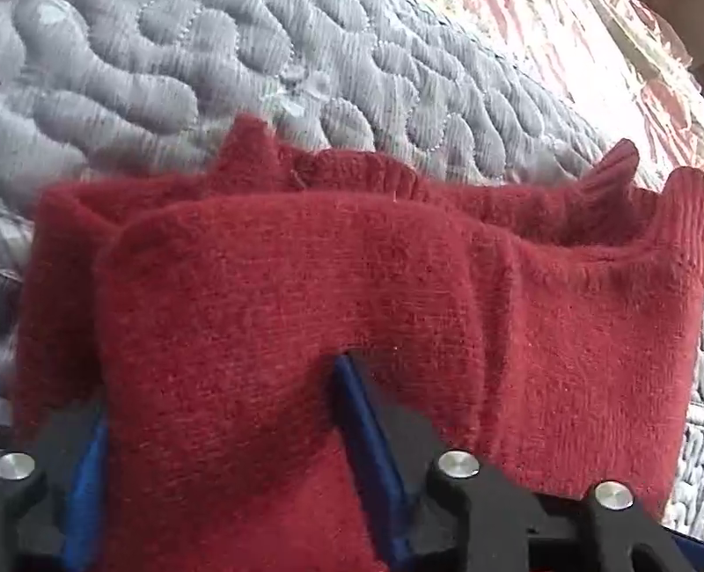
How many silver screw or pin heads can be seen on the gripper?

Three

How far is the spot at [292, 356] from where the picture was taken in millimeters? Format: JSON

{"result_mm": 111}

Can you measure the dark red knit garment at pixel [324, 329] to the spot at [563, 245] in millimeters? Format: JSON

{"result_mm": 130}

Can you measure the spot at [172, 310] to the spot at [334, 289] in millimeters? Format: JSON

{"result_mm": 37}

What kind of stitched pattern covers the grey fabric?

Winding, curvy quilting

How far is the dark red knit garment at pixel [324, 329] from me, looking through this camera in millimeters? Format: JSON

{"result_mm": 117}

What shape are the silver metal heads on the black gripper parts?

The silver metal heads are round.

